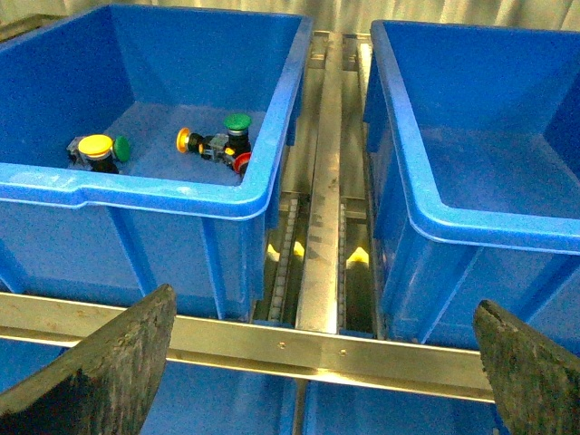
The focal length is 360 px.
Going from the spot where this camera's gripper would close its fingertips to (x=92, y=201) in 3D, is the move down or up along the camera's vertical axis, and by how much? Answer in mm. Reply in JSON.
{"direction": "up", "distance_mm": 35}

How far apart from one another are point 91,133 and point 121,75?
13.5 centimetres

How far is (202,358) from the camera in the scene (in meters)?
0.36

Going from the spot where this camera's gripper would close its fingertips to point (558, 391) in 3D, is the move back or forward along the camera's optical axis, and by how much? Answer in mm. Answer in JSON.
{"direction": "back", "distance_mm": 30}

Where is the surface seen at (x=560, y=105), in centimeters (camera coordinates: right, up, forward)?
(45.6, 19.7, 60.1)

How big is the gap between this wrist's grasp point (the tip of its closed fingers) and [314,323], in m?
0.23

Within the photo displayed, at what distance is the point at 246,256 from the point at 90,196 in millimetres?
114

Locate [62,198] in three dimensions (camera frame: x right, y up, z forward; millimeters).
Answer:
(-145, 16, 229)

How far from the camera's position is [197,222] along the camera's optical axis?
248 mm

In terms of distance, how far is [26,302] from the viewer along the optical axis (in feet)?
1.10

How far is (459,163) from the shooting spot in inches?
22.75

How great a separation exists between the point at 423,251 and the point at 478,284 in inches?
2.19

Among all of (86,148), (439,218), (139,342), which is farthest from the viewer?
(86,148)

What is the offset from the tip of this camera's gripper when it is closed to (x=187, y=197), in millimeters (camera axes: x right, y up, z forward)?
(-72, 37, 123)

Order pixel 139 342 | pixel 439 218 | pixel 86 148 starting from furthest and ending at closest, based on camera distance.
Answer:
pixel 86 148, pixel 439 218, pixel 139 342

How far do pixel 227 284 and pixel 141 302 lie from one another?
0.22 m

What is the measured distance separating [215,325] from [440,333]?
201mm

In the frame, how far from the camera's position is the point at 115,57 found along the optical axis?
0.61m

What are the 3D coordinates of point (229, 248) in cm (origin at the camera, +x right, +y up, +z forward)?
(-4.4, -1.9, 27.0)

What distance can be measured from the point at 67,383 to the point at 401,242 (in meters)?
0.26

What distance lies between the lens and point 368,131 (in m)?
0.52

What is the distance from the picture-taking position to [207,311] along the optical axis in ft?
1.11

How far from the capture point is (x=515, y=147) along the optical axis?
2.030 feet

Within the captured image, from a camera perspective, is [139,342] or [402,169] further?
[402,169]

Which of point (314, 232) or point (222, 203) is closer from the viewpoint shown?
point (222, 203)

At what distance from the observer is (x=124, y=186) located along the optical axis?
230mm

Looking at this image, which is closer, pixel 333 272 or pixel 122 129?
pixel 333 272
